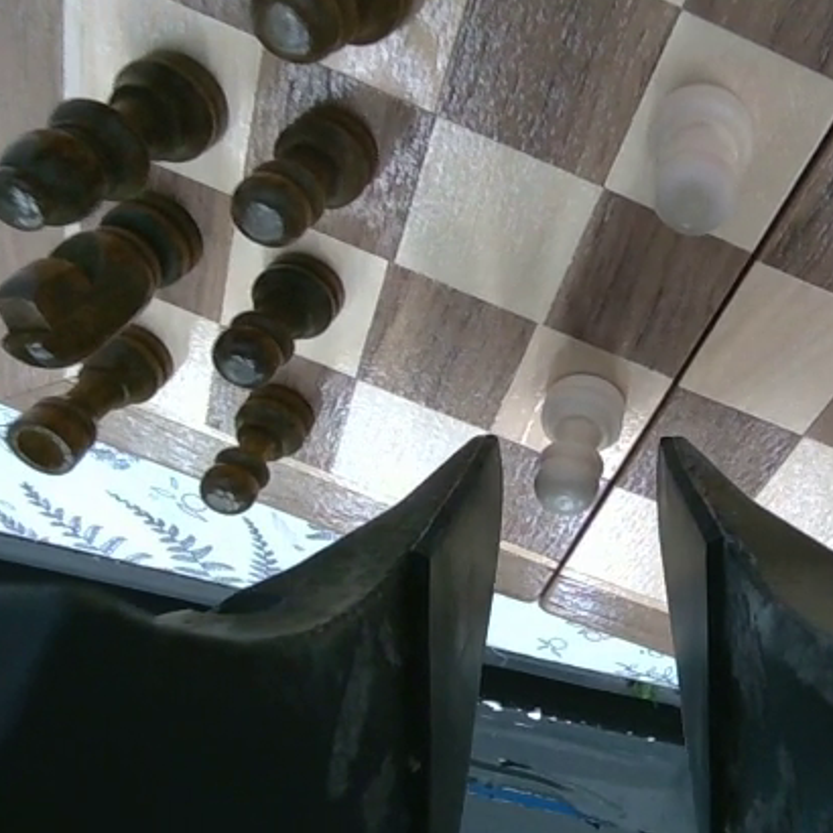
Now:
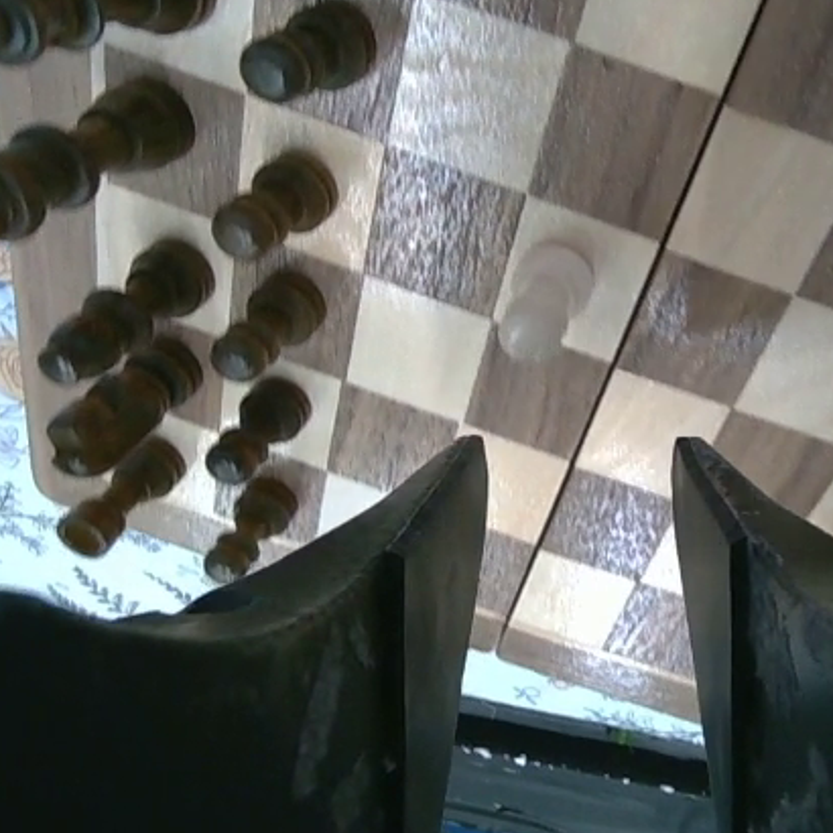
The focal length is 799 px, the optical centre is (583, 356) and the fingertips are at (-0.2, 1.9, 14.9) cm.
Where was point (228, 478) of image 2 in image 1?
[239, 379]
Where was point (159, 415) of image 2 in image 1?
[147, 294]
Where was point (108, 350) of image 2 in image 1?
[87, 188]
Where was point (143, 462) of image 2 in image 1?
[119, 357]
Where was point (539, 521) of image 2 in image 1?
[616, 458]
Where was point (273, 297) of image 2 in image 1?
[313, 136]
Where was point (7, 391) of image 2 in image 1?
out of view
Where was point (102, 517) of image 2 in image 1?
[68, 423]
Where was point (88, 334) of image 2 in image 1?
[59, 158]
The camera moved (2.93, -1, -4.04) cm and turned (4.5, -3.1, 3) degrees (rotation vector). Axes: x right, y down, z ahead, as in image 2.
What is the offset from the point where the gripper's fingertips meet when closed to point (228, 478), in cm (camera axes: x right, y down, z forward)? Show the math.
Same point in image 1: (239, 379)
Lens distortion: small
Corrected for the turn = (239, 379) rotated by (-4.5, 3.1, -3) degrees = (290, 458)
Disparity in x = 290 − 228 = 62 px
Pixels from centre = 290 − 583 = -293 px
Depth = (focal length × move right − pixels from centre × move ahead) / disparity = (799 × 2.93 − (-293) × (-4.04)) / 62 = (2341.07 − 1183.72) / 62 = 1157.35 / 62 = 18.7 cm
Right of the camera = (x − centre x) × depth / focal length = (228 − 583) × 18.7 / 799 = -8.3 cm
Down from the camera = (y − centre y) × depth / focal length = (478 − 356) × 18.7 / 799 = 2.9 cm
Offset = (right, down, depth) − fingertips = (-8.3, 2.9, 18.7) − (-0.2, 1.9, 14.9) = (-8.1, 1.0, 3.8) cm
Between the fingers? no
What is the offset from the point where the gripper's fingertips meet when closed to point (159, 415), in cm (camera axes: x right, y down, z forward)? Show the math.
Same point in image 1: (147, 294)
Lens distortion: small
Corrected for the turn = (147, 294) rotated by (-4.5, 3.1, -3) degrees = (201, 379)
Disparity in x = 201 − 159 = 42 px
Pixels from centre = 201 − 583 = -382 px
Depth = (focal length × move right − pixels from centre × move ahead) / disparity = (799 × 2.93 − (-382) × (-4.04)) / 42 = (2341.07 − 1543.28) / 42 = 797.79 / 42 = 19.0 cm
Right of the camera = (x − centre x) × depth / focal length = (159 − 583) × 19.0 / 799 = -10.1 cm
Down from the camera = (y − centre y) × depth / focal length = (415 − 356) × 19.0 / 799 = 1.4 cm
Offset = (right, down, depth) − fingertips = (-10.1, 1.4, 19.0) − (-0.2, 1.9, 14.9) = (-9.9, -0.5, 4.1) cm
Between the fingers? no
